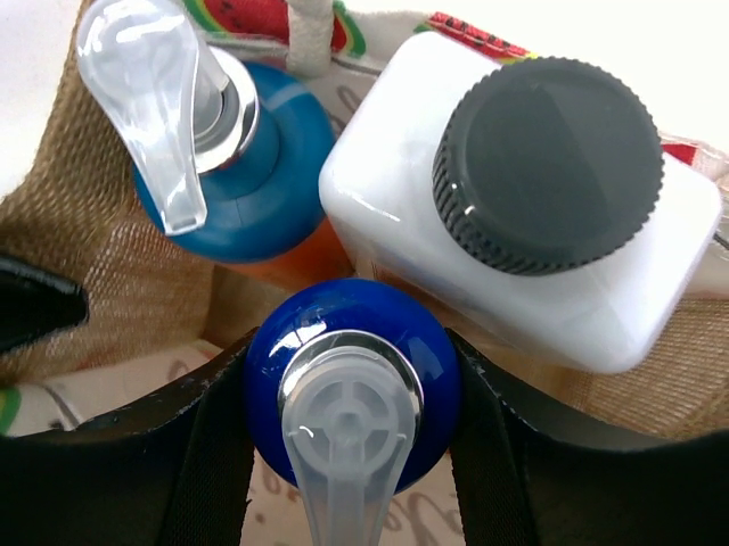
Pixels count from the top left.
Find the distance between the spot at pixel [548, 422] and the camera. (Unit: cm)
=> Roughly 7.5 cm from the viewpoint.
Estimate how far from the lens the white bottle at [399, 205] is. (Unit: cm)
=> 8.8 cm or so.
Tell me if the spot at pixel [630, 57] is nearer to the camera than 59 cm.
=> yes
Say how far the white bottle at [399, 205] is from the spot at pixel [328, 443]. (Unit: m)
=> 0.046 m or so.
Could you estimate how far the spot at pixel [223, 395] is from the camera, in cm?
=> Estimated at 9.3 cm.
